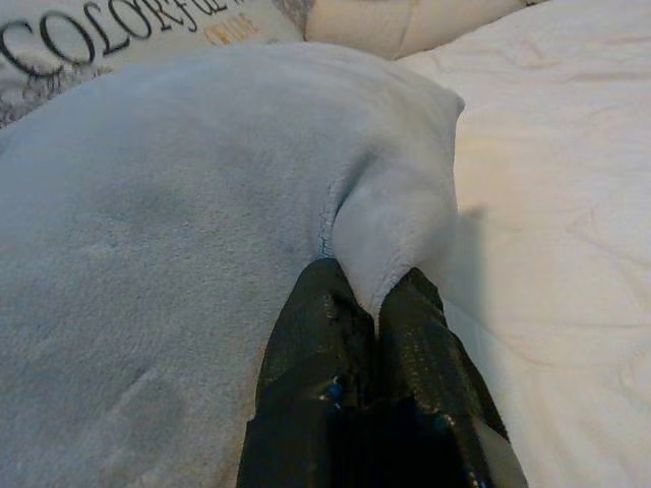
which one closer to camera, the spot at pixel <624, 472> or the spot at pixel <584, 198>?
The nearer one is the spot at pixel <624, 472>.
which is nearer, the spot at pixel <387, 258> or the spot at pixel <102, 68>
The spot at pixel <387, 258> is closer to the camera.
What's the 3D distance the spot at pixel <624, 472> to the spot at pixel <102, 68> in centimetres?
Close to 54.3 cm.
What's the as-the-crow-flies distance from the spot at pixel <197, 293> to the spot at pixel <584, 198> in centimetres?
Straight line: 36.8 cm.
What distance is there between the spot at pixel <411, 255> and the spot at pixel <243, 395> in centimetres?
roughly 4.2 cm
